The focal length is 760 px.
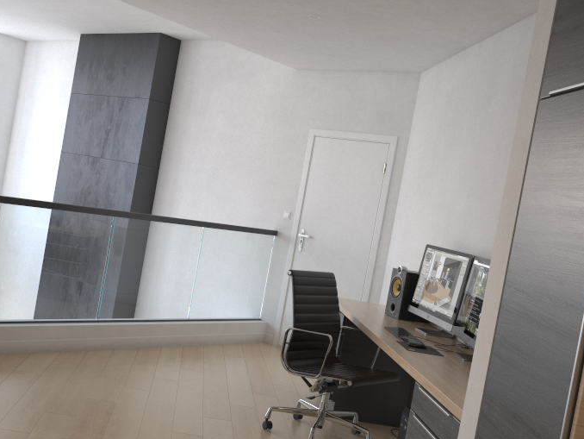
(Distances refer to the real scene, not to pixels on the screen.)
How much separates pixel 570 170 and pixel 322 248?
15.9 feet

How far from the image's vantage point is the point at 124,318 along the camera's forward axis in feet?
20.3

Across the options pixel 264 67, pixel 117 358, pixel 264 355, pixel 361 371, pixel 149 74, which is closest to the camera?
pixel 361 371

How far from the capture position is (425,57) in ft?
19.9

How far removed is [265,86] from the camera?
7.80 m

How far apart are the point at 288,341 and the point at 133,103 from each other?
188 inches

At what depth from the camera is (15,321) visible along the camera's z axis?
5.40 meters

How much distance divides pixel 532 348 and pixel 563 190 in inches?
19.5

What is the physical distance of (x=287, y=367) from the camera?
460cm

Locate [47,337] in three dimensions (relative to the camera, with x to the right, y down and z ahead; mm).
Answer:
(-1798, 870, 5529)

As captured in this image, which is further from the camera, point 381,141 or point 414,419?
point 381,141

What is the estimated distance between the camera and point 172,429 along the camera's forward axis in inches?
172

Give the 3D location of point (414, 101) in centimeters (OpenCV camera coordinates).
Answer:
(106, -103, 673)

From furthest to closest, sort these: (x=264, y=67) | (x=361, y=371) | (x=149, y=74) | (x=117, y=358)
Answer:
(x=149, y=74) → (x=264, y=67) → (x=117, y=358) → (x=361, y=371)

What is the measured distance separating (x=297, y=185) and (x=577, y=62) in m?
5.05

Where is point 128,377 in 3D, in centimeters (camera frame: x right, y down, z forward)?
(-114, 110, 528)

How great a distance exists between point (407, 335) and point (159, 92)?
199 inches

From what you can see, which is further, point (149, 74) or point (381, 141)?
point (149, 74)

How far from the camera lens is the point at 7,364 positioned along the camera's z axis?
198 inches

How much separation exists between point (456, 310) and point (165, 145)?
5.01 meters

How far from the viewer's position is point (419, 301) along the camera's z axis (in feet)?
16.5

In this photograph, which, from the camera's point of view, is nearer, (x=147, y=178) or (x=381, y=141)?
(x=381, y=141)

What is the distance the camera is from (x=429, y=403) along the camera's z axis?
3260 mm
